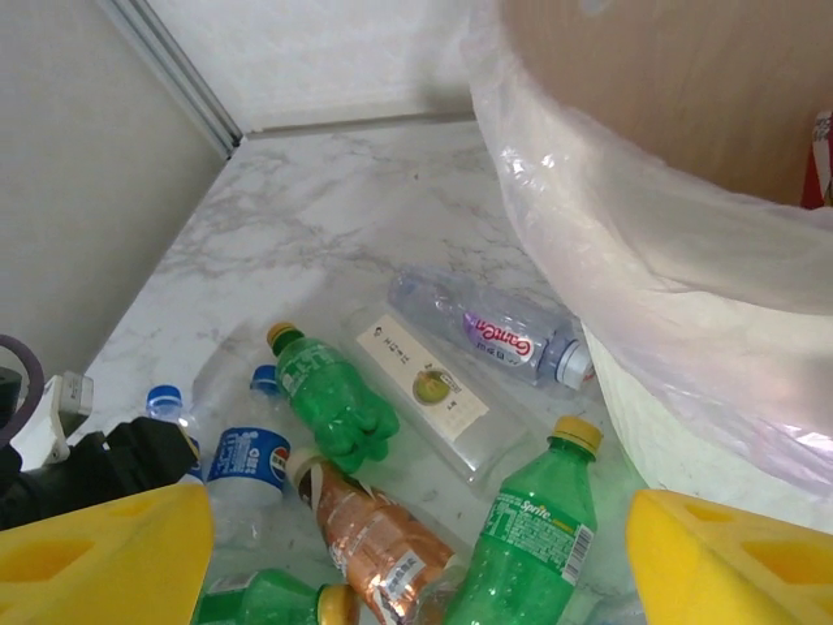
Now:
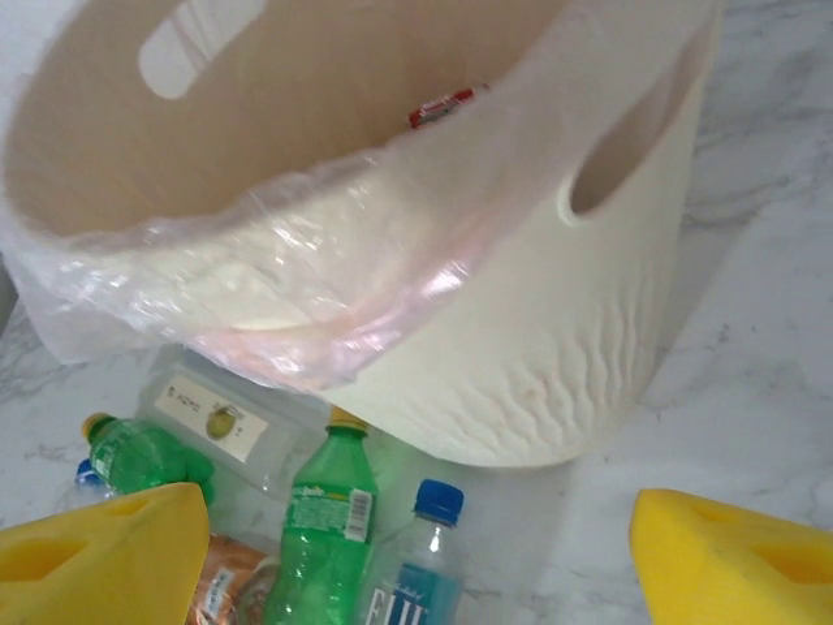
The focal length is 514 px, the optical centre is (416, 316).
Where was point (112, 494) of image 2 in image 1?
[279, 407]
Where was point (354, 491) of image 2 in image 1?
[581, 527]
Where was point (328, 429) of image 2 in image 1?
[551, 439]
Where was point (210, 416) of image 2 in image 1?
[419, 374]
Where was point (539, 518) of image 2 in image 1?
out of view
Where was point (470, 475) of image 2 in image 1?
hidden
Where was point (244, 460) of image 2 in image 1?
[452, 439]
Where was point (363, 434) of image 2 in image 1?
[592, 458]
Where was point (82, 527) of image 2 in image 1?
on the gripper
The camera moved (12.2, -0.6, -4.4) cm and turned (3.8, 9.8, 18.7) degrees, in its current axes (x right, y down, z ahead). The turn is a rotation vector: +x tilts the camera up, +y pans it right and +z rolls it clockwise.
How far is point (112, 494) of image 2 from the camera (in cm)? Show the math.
In image 1: (279, 407)
Lens distortion: small
Without the rotation = (279, 407) rotated by (-3.8, -9.8, -18.7) degrees = (224, 506)
Parallax in x = 224 − 112 = 112 px
Pixels from centre = 224 − 416 = -192 px
Depth = (focal length × move right − pixels from centre × move ahead) ÷ parallax = (514 × 12.2 − (-192) × (-4.4)) ÷ 112 = (6270.8 − 844.8) ÷ 112 = 5426 ÷ 112 = 48.4 cm
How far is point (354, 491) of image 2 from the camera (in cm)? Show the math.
In image 1: (581, 527)
Lens distortion: small
Without the rotation = (581, 527) rotated by (-3.8, -9.8, -18.7) degrees = (555, 506)
Parallax in x = 555 − 354 = 201 px
Pixels from centre = 555 − 416 = 139 px
Depth = (focal length × move right − pixels from centre × move ahead) ÷ parallax = (514 × 12.2 − 139 × (-4.4)) ÷ 201 = (6270.8 − (-611.6)) ÷ 201 = 6882.4 ÷ 201 = 34.2 cm
